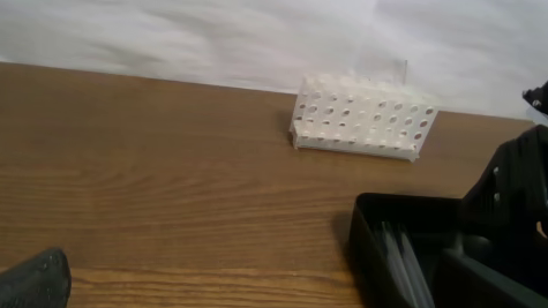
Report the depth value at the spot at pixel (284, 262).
Around 339 millimeters.
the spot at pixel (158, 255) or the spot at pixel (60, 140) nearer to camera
The spot at pixel (158, 255).
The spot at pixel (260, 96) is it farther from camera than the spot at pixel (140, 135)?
Yes.
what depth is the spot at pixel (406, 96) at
Around 500 millimeters.
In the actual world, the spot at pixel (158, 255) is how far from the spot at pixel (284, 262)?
Around 110 millimeters.
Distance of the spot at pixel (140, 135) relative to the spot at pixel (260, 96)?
Around 239 millimeters.
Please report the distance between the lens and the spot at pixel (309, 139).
Around 505 millimeters.
